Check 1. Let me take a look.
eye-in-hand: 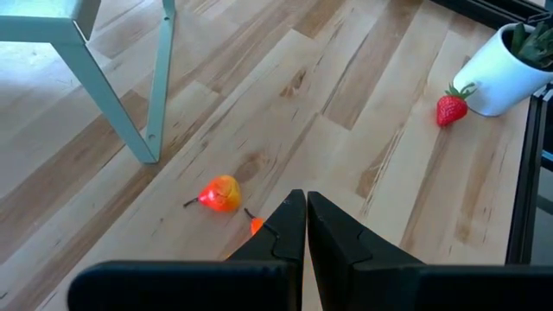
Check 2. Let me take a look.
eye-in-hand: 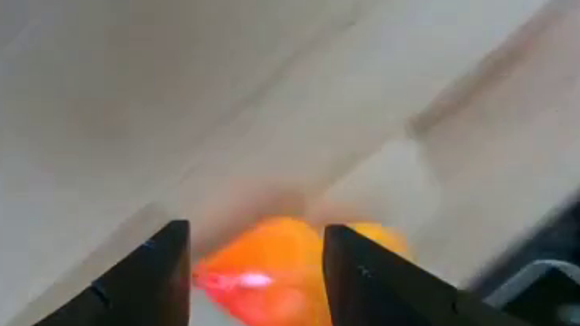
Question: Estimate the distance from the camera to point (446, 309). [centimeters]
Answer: 7.2 cm

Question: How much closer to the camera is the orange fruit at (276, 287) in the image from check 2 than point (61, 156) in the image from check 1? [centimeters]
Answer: 11.8 cm

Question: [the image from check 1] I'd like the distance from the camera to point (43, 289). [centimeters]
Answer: 20.2 cm

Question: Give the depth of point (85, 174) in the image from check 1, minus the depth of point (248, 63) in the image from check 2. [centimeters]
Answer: 12.3 cm

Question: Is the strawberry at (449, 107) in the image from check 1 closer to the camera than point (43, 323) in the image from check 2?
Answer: No

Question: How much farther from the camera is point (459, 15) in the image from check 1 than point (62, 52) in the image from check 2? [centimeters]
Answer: 33.2 cm

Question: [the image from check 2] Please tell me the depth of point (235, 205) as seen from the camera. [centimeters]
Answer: 14.0 cm

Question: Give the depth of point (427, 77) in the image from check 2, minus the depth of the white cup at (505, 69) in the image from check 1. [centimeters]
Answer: -13.7 cm

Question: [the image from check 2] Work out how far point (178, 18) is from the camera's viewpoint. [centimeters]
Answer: 10.8 cm

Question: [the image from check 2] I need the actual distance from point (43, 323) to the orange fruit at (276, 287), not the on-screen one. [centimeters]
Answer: 7.7 cm

